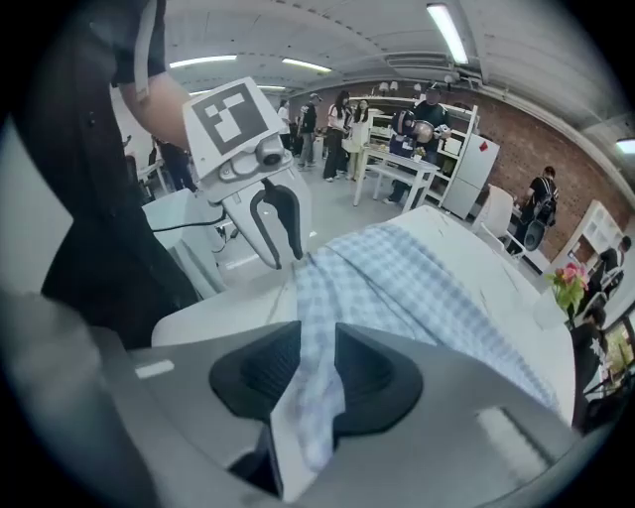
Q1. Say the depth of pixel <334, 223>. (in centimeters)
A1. About 170.5 centimeters.

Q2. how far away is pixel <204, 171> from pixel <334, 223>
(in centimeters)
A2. About 164.7 centimeters.

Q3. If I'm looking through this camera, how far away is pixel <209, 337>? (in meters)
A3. About 0.126 meters.

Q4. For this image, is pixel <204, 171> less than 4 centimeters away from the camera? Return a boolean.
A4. False

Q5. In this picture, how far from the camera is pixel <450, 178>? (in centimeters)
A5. About 205.3 centimeters.

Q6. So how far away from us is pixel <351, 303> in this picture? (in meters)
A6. About 0.173 meters.

